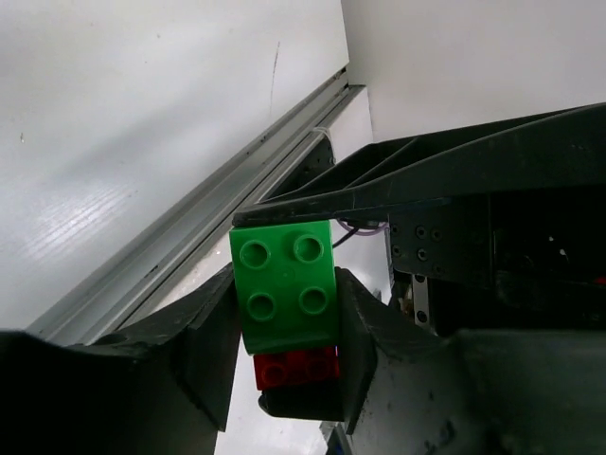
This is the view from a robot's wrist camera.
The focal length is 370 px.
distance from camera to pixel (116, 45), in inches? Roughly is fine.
From the lens, pixel (116, 45) is about 11 in away.
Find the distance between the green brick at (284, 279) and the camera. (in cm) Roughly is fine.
The green brick at (284, 279) appears at a camera distance of 12 cm.
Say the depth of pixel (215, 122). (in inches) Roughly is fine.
In camera coordinates, pixel (215, 122) has a depth of 16 in.
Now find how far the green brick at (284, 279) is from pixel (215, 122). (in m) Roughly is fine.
The actual distance between pixel (215, 122) and the green brick at (284, 279) is close to 0.31 m.
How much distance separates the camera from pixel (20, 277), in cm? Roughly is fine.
In this image, the depth of pixel (20, 277) is roughly 25 cm.
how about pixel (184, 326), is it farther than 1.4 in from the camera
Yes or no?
yes
